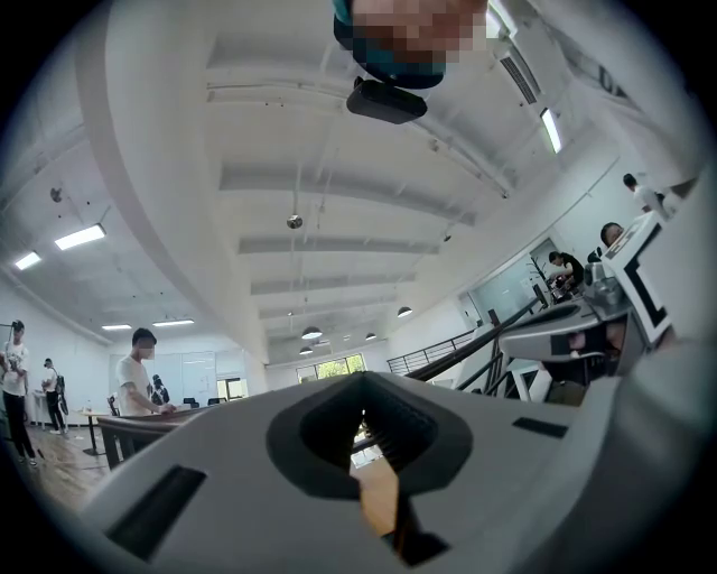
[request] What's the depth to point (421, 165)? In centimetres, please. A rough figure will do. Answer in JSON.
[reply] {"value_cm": 229}
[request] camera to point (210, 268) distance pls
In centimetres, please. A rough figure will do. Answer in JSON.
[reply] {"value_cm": 162}
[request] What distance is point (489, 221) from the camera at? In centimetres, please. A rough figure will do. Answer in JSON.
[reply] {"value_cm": 384}
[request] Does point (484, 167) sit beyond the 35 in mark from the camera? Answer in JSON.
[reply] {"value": true}
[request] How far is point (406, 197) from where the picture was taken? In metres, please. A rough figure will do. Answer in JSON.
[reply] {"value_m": 2.87}
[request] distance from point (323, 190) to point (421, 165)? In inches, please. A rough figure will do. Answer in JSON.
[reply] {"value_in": 64}
